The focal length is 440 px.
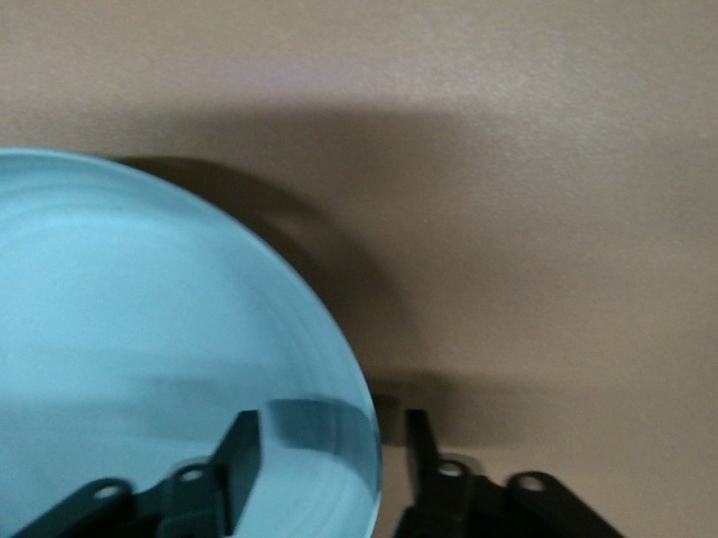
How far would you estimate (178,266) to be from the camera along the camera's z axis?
0.467 ft

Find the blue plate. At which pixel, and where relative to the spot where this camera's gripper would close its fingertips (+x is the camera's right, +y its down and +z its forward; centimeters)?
[147,325], offset (-6.4, -4.1, -1.3)

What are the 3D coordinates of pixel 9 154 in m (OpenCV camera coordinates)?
(-0.096, -0.032, 0.117)

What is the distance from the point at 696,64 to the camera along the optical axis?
0.387ft

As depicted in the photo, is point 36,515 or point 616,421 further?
point 36,515

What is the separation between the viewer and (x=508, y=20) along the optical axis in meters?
0.12

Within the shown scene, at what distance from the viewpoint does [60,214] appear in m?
0.14

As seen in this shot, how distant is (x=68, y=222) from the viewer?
141 millimetres

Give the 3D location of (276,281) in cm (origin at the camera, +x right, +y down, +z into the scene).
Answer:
(-2.7, 0.4, 13.9)

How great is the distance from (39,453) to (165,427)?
0.06m

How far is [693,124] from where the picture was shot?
122 mm

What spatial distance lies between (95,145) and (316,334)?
0.307 ft

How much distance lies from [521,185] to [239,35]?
0.09 metres

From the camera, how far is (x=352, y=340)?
0.494ft

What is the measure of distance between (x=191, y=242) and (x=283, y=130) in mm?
46

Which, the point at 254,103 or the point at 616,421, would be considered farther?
the point at 616,421

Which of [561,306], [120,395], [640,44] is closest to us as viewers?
[640,44]

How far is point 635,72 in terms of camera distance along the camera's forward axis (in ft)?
0.39
